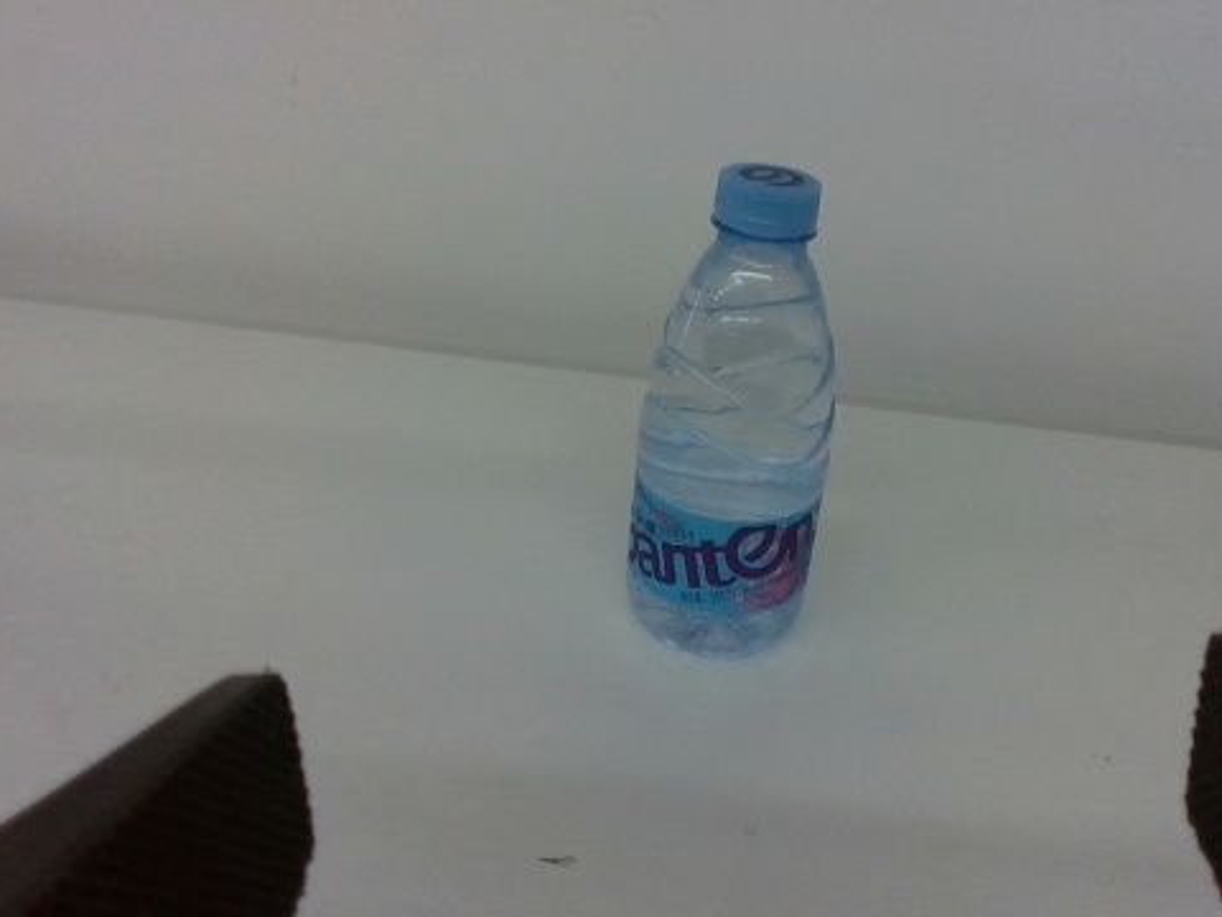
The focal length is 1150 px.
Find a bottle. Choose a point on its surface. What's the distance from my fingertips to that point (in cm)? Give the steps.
Where the fingertips would meet: pixel (759, 774), depth ~ 11.9 cm
Bottle: pixel (739, 398), depth ~ 34.4 cm
Forward = object depth - fingertip depth = 34.4 - 11.9 = 22.5 cm
Right of the fingertips ~ 0.8 cm
Down from the fingertips ~ -5.2 cm
Straight-line distance = sqrt(forward**2 + right**2 + down**2) = sqrt(22.5**2 + 0.8**2 + (-5.2)**2) = 23.1 cm
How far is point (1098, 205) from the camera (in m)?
0.613
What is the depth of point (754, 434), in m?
0.347
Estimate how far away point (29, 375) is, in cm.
51.8
